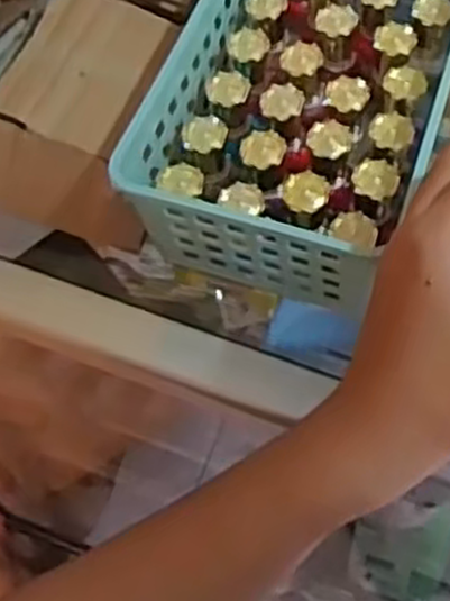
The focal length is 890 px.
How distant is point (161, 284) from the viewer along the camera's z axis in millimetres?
928

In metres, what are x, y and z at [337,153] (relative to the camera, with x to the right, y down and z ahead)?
(0.055, -0.072, 0.425)

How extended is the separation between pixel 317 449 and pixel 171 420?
0.966ft

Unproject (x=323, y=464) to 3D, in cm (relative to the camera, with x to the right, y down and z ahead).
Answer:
(3.8, 6.1, 33.9)

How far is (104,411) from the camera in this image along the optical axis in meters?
0.60

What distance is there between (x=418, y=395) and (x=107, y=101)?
23.5 centimetres

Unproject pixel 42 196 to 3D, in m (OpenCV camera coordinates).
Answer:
(-0.093, -0.054, 0.459)

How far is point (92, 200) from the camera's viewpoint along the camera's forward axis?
46.2cm

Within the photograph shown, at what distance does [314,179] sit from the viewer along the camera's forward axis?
1.377 ft

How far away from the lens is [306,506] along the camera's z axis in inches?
13.44

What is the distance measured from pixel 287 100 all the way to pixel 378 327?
153 millimetres

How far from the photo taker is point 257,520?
34.8 centimetres

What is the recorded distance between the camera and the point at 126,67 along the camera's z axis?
465mm

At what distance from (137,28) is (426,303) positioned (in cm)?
25.0

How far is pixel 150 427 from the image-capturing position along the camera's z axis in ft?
2.02

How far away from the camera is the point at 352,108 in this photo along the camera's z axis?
1.425ft
